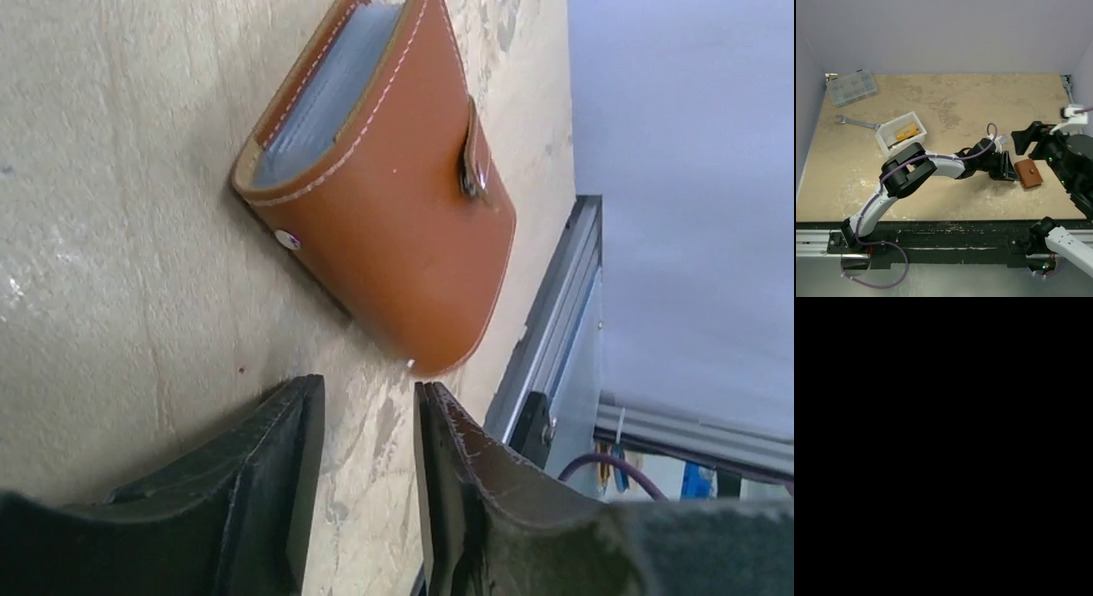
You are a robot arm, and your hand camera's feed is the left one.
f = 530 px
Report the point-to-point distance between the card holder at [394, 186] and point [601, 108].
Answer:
approx. 13.3 in
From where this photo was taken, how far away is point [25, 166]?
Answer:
approx. 3.2 in
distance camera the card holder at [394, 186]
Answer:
approx. 5.1 in
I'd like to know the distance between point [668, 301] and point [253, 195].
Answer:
approx. 19.1 in
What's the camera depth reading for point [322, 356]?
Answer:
approx. 6.2 in
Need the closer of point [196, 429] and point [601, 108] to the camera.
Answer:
point [196, 429]
